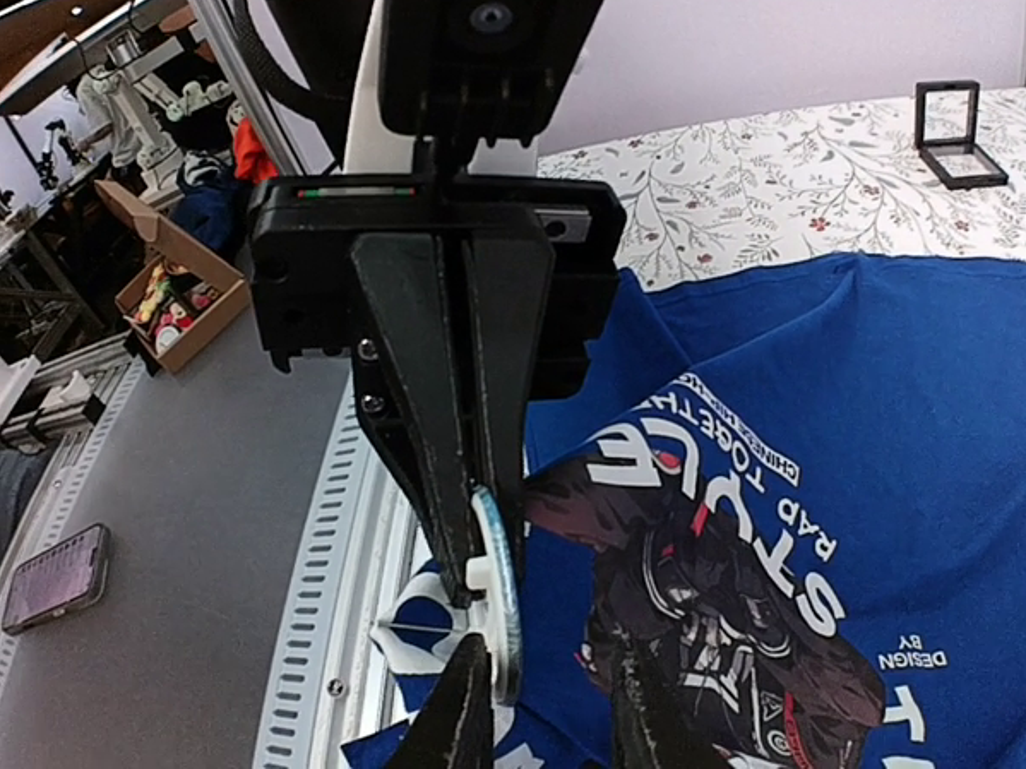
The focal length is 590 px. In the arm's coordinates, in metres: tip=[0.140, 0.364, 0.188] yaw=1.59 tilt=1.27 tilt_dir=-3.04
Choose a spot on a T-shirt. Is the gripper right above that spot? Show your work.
T-shirt: pixel (811, 482)
Where the gripper would land: (657, 760)
Gap right in the image ~ 0.099 m
Gap up in the image ~ 0.128 m
Image right, in the arm's axes = (cos(yaw), sin(yaw)) = (cos(1.59), sin(1.59)) = (-0.019, 1.000)
Image up, in the arm's axes = (-sin(yaw), cos(yaw)) = (-1.000, -0.019)
Move = gap right * image right + gap up * image up = 0.099 * (-0.019, 1.000) + 0.128 * (-1.000, -0.019) = (-0.130, 0.097) m
Goal = tip + move = (0.140, 0.364) + (-0.130, 0.097) = (0.010, 0.461) m
Distance to move = sqrt((-0.130)**2 + 0.097**2) = 0.162 m
Lined up (within 0.02 m)? 0.162 >= 0.02, so no
